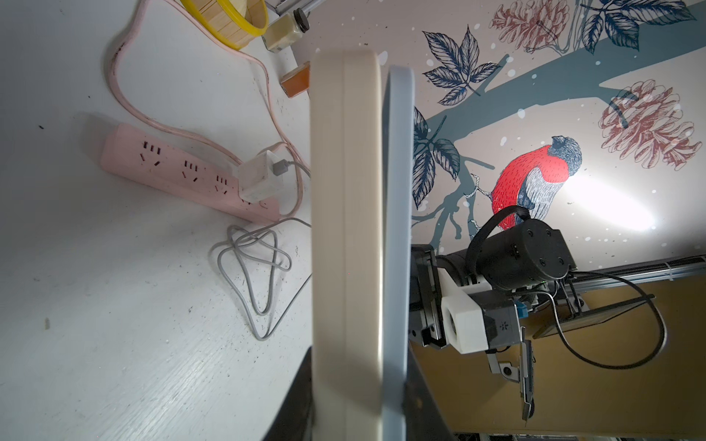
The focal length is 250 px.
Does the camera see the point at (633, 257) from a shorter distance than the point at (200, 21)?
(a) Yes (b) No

b

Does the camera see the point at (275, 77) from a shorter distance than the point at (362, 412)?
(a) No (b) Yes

a

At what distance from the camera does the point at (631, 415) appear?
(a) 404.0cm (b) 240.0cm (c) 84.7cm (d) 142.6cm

c

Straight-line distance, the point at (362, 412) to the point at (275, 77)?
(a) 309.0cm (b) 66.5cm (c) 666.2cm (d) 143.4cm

b

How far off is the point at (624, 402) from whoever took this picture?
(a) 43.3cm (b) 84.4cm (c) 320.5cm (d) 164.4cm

b

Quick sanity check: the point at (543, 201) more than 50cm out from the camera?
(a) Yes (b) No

a

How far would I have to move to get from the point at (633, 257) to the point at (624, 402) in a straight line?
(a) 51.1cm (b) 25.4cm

a

